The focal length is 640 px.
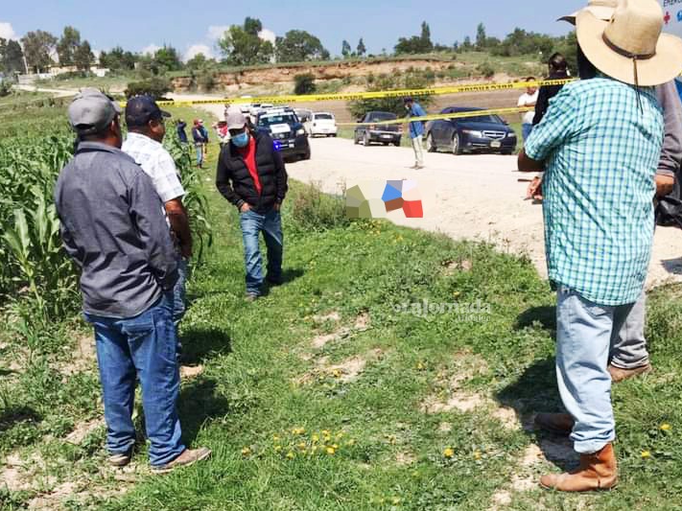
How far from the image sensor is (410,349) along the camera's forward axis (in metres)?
5.03

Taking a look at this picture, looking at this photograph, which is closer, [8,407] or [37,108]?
[8,407]

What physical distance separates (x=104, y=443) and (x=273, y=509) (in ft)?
4.78

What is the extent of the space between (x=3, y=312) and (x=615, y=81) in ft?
19.9

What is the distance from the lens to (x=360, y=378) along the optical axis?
4.71 meters

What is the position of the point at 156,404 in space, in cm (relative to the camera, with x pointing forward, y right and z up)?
(364, -104, -84)

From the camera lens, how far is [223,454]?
3.83 metres

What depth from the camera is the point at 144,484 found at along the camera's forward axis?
11.7 feet

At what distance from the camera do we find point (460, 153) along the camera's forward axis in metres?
18.9

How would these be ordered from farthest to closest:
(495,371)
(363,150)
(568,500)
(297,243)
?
(363,150)
(297,243)
(495,371)
(568,500)

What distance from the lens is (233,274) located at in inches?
304

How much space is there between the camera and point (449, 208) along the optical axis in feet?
33.4

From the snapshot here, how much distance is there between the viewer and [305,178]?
16346mm

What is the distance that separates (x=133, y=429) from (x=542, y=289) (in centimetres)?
368

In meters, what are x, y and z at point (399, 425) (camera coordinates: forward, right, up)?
(4.03, 0.37, -1.06)

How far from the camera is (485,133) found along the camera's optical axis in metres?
18.4

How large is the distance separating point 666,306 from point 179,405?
11.9ft

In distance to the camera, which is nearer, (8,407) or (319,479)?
(319,479)

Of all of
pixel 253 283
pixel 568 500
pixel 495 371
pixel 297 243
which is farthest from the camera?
pixel 297 243

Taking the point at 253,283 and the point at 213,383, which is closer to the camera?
the point at 213,383

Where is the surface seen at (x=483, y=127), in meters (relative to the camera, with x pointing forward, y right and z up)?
(18.60, 4.14, 3.69)

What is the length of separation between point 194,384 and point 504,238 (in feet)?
14.5

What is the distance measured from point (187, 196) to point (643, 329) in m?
4.82
